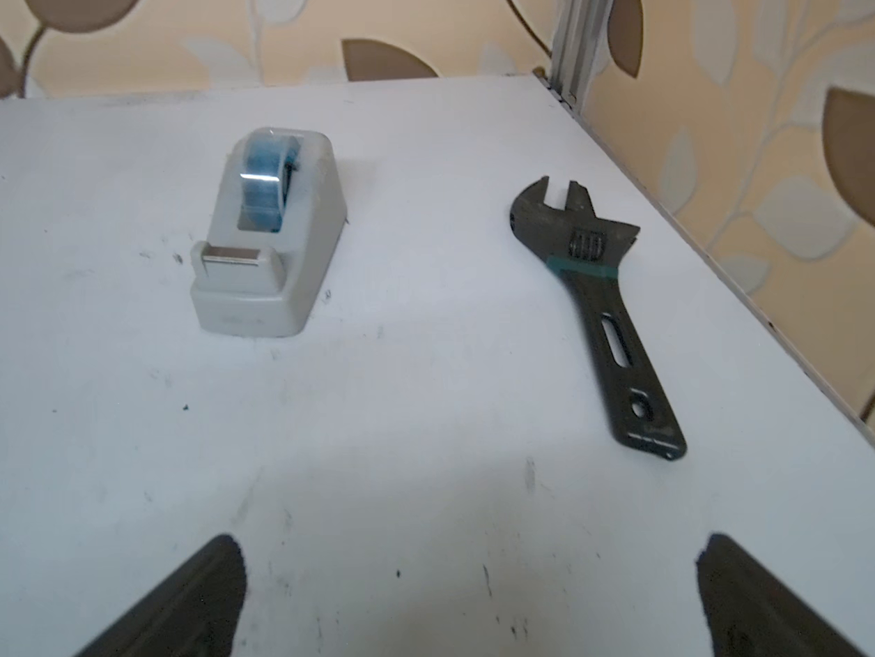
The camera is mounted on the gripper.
How far must you still advance to be level with the grey tape dispenser at <268, 235> (inches)? Leave out the unit. -> 7.0
Left/right offset of the grey tape dispenser at <268, 235> with respect to the end effector (inches)? Leave out the unit. Positive means right. -> -4.3
Looking at the image, how far left or right of the fingertips is the black adjustable wrench at <604, 299> (inches)? Leave out the unit. Use signs: + is right. -> 3.3
By how much should the gripper move forward to bring its tips level with the black adjustable wrench at <604, 299> (inches)? Leave out the unit. -> 7.6
